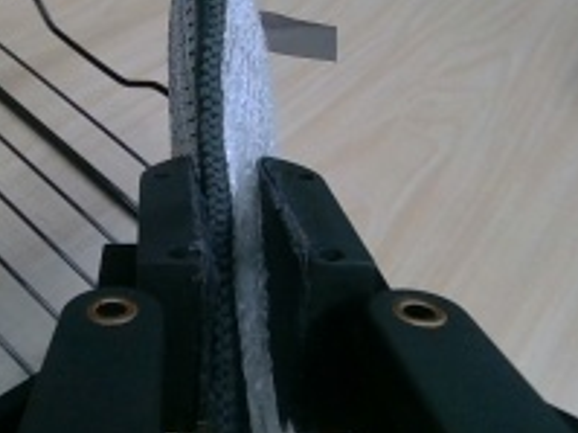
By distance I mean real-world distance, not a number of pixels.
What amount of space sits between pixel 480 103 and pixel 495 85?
24 mm

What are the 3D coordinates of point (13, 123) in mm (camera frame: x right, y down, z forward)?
(-130, -44, 278)

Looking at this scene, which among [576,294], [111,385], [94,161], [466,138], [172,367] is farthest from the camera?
[466,138]

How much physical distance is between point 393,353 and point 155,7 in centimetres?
33.9

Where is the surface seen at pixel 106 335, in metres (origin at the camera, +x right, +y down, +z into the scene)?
(-0.019, 0.013, 0.066)

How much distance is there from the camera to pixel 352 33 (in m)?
0.408

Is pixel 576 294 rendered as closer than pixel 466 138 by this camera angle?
Yes

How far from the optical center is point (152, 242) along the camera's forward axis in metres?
0.080

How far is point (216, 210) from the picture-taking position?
0.325ft

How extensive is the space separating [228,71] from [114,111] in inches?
7.85

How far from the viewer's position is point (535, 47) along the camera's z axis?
463mm

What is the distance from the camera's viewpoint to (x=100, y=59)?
322 mm

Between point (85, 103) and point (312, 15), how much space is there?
173mm

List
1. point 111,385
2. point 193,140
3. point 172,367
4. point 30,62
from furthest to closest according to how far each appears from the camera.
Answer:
point 30,62 → point 193,140 → point 172,367 → point 111,385

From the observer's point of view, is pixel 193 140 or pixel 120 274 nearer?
pixel 120 274

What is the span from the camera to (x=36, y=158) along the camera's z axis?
0.272m

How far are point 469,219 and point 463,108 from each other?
87mm

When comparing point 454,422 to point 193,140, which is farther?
point 193,140

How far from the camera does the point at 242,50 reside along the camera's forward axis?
129mm

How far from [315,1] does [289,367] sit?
370 mm

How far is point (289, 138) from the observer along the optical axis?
333mm

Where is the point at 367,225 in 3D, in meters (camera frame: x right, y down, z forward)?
(0.036, 0.004, 0.313)

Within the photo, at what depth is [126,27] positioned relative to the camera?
344mm
